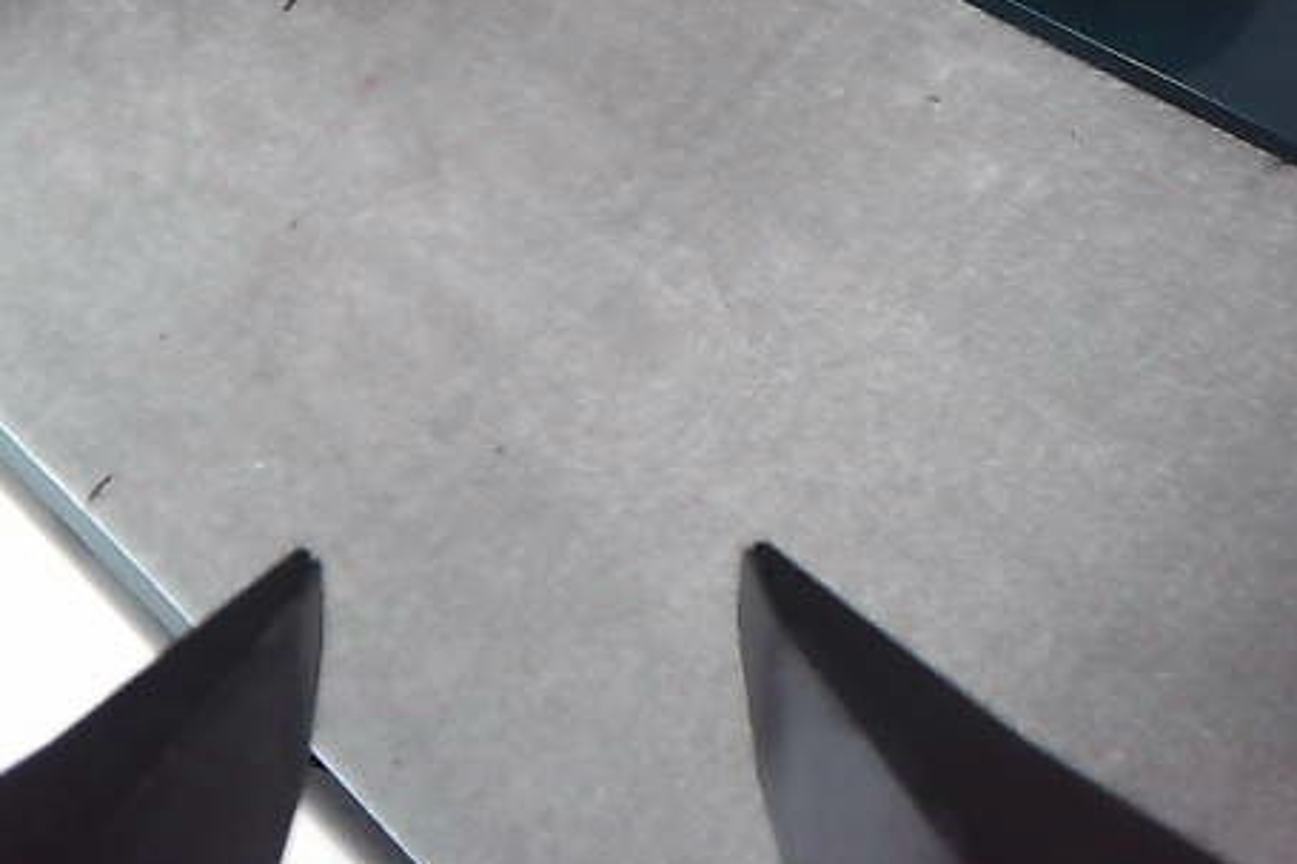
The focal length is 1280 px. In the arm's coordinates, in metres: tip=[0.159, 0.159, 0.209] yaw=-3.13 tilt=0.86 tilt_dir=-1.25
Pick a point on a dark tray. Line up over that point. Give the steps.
Dark tray: at (1258, 7)
Spot straight below the gripper: (799, 763)
Error right in the picture ≈ 0.124 m
Error up in the picture ≈ 0.170 m
Picture right, in the arm's axes = (cos(yaw), sin(yaw)) = (cos(-3.13), sin(-3.13)) = (-1.000, -0.012)
Picture up, in the arm's axes = (-sin(yaw), cos(yaw)) = (0.012, -1.000)
Move = error right × picture right + error up × picture up = 0.124 × (-1.000, -0.012) + 0.170 × (0.012, -1.000) = (-0.122, -0.171) m
New position = tip + move = (0.159, 0.159) + (-0.122, -0.171) = (0.037, -0.012) m
Distance to move = √((-0.122)² + (-0.171)²) = 0.210 m
Lined up before the move (within 0.02 m)? 0.210 ≥ 0.02, so no
